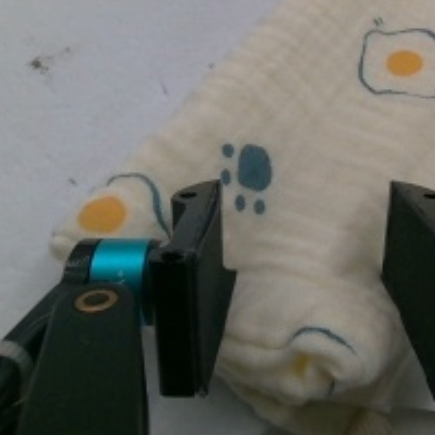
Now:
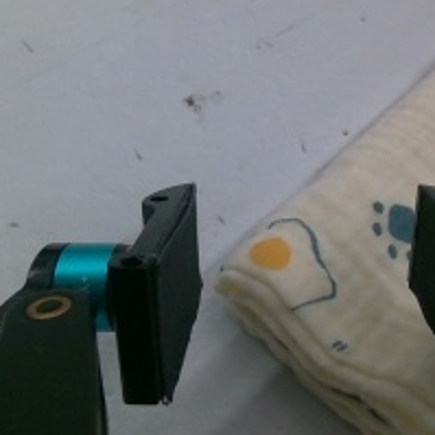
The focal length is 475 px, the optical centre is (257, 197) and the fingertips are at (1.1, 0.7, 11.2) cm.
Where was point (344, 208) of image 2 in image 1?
[190, 155]
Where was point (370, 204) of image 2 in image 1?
[219, 147]
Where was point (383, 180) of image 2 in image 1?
[235, 116]
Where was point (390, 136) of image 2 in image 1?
[244, 61]
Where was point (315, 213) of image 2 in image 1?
[158, 163]
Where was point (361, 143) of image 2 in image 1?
[213, 73]
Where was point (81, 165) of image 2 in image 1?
out of view
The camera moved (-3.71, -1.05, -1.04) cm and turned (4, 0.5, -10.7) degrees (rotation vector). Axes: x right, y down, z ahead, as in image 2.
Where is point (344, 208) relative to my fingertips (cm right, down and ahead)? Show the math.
Match in image 1: (190, 155)
Lens distortion: small
Corrected for the turn = (190, 155) rotated by (-4, -0.5, 10.7) degrees = (192, 176)
Parallax in x = 192 − 344 = -152 px
Pixels from centre = 192 − 257 = -65 px
Depth = (focal length × move right − pixels from centre × move ahead) ÷ parallax = (475 × (-3.71) − (-65) × (-1.04)) ÷ (-152) = (-1762.25 − 67.6) ÷ (-152) = -1829.85 ÷ (-152) = 12.0 cm
Right of the camera = (x − centre x) × depth ÷ focal length = (344 − 257) × 12.0 ÷ 475 = 2.2 cm
Down from the camera = (y − centre y) × depth ÷ focal length = (208 − 197) × 12.0 ÷ 475 = 0.3 cm
From the fingertips = (right, down, depth) − fingertips = (2.2, 0.3, 12.0) − (1.1, 0.7, 11.2) = (1.1, -0.4, 0.8) cm
Between the fingers? maybe
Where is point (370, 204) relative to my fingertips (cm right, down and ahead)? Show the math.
Match in image 1: (219, 147)
Lens distortion: small
Corrected for the turn = (219, 147) rotated by (-4, -0.5, 10.7) degrees = (222, 174)
Parallax in x = 222 − 370 = -148 px
Pixels from centre = 222 − 257 = -35 px
Depth = (focal length × move right − pixels from centre × move ahead) ÷ parallax = (475 × (-3.71) − (-35) × (-1.04)) ÷ (-148) = (-1762.25 − 36.4) ÷ (-148) = -1798.65 ÷ (-148) = 12.2 cm
Right of the camera = (x − centre x) × depth ÷ focal length = (370 − 257) × 12.2 ÷ 475 = 2.9 cm
Down from the camera = (y − centre y) × depth ÷ focal length = (204 − 197) × 12.2 ÷ 475 = 0.2 cm
From the fingertips = (right, down, depth) − fingertips = (2.9, 0.2, 12.2) − (1.1, 0.7, 11.2) = (1.8, -0.5, 1.0) cm
Between the fingers? maybe
